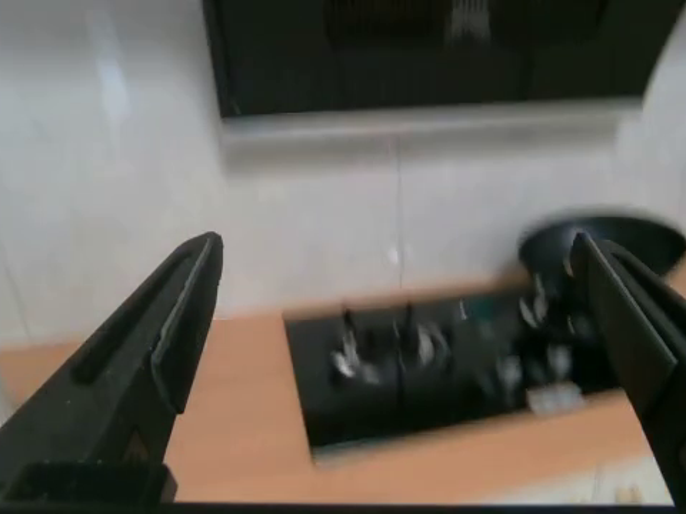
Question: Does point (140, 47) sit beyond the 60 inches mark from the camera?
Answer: No

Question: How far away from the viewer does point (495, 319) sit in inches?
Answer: 35.0 inches

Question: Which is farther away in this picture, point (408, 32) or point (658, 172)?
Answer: Point (658, 172)

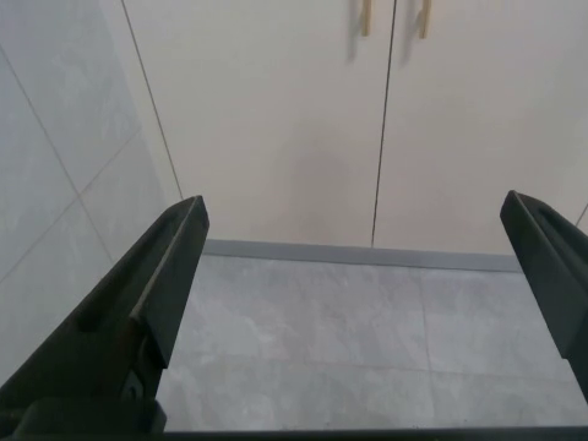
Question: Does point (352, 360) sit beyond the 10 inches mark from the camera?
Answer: Yes

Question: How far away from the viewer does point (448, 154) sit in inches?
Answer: 27.5 inches

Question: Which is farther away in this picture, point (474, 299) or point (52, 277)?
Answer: Point (474, 299)

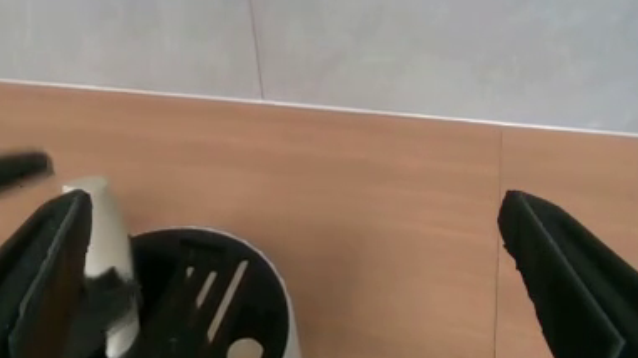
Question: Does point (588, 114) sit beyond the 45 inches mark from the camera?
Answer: No

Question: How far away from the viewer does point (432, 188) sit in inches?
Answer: 24.1 inches

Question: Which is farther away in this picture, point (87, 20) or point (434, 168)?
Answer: Point (87, 20)

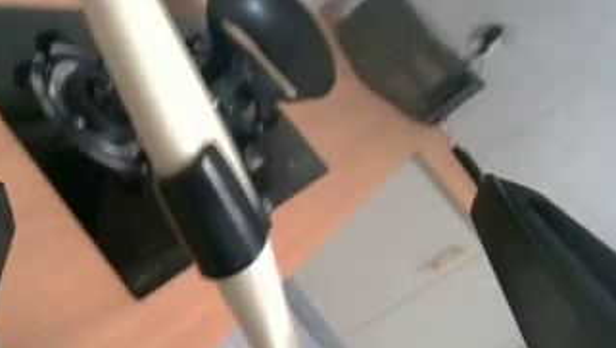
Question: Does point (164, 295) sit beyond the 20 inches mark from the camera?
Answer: Yes

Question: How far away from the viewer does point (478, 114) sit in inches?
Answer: 84.5 inches

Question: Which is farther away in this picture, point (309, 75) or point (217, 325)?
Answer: Point (309, 75)

